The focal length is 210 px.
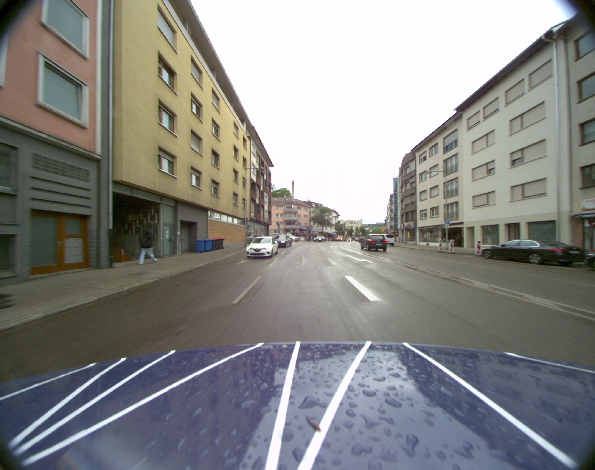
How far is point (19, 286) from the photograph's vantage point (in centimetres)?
663

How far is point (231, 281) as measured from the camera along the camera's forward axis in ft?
25.4

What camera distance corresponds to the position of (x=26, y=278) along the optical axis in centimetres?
679

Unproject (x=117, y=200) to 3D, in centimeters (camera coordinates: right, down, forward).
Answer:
(-1154, -231, 1331)

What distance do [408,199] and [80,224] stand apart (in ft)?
133

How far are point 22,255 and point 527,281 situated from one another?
17.2 m

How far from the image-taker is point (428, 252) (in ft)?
69.7

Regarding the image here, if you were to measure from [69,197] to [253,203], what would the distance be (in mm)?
24668

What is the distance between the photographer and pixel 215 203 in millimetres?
18979

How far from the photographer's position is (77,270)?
27.9 feet

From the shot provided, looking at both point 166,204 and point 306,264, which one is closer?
point 306,264

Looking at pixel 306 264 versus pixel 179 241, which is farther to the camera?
pixel 179 241

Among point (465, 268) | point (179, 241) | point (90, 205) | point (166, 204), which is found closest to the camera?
point (90, 205)

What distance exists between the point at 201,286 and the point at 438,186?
32.3 metres

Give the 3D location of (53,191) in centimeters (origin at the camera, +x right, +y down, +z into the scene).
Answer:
(-881, -165, 752)

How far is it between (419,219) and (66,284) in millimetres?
37928

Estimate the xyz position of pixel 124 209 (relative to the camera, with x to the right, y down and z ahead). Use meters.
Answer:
(-11.07, -1.74, 13.27)

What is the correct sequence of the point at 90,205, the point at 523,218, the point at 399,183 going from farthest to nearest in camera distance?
the point at 399,183
the point at 523,218
the point at 90,205

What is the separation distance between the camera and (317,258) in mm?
14701

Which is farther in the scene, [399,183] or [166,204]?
[399,183]

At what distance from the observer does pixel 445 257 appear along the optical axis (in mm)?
16552

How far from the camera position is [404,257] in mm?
15293

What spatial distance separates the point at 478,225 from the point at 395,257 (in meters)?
13.9
